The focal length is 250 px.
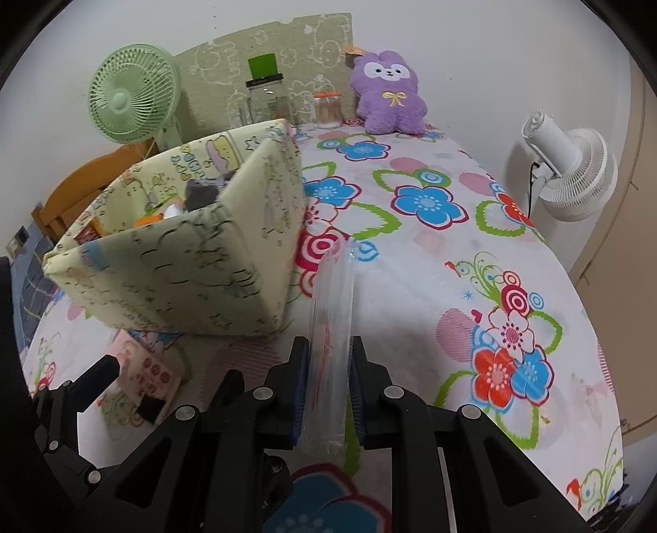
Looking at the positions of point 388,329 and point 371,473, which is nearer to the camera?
point 371,473

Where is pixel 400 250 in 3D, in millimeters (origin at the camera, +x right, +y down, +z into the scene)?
(59, -24, 197)

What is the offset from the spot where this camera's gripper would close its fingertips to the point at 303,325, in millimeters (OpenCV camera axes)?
(-16, -7, 33)

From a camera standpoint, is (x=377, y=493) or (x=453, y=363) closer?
(x=377, y=493)

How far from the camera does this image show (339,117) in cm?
45.0

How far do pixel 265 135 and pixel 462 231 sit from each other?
0.195 m

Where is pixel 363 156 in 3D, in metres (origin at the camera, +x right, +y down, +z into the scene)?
(0.053, -0.181, 0.332)

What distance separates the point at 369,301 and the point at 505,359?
10.1 centimetres

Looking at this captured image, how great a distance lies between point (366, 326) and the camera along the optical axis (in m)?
0.156

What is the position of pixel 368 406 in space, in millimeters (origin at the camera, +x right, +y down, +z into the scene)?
(14, 41, 74)

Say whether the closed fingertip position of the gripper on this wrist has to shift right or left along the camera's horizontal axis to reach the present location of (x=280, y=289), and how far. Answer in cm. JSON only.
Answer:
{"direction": "left", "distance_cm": 2.9}

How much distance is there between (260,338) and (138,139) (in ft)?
1.585

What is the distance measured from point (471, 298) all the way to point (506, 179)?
0.695 meters

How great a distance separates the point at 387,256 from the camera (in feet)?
0.636

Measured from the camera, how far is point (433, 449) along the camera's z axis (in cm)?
5.1

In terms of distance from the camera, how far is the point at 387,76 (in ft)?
1.140

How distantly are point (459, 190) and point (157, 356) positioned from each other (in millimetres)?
341

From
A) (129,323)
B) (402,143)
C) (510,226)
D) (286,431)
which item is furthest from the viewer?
(402,143)

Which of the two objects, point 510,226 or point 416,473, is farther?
point 510,226

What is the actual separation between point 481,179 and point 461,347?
0.253 metres

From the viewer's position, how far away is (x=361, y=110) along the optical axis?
397 millimetres

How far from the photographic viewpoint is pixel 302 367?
0.309 feet

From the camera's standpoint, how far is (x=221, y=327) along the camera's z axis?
0.146 meters

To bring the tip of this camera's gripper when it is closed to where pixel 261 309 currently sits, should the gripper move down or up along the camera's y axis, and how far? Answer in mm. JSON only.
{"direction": "up", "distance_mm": 21}

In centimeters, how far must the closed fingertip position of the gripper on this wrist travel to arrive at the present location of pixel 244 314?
5.0

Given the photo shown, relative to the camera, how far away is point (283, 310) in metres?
0.161

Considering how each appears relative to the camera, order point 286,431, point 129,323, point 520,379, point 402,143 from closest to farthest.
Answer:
1. point 286,431
2. point 520,379
3. point 129,323
4. point 402,143
